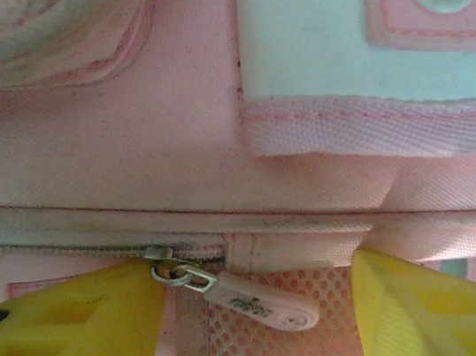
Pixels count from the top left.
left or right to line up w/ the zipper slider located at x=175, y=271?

left

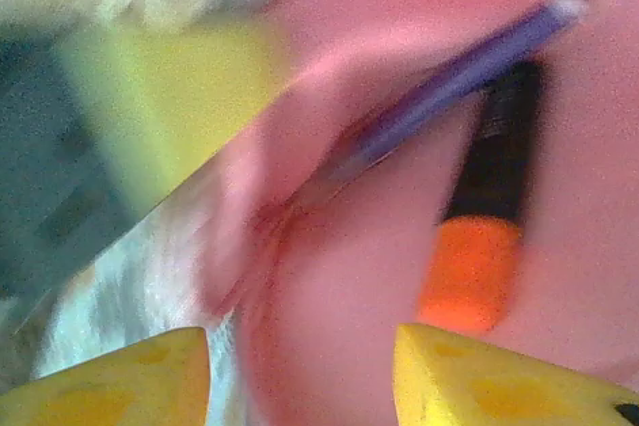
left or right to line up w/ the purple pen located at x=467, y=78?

right

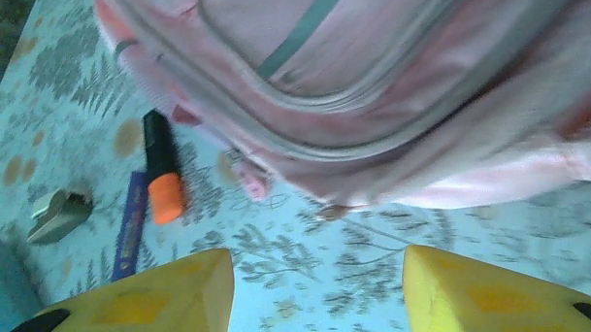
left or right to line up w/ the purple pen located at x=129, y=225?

left

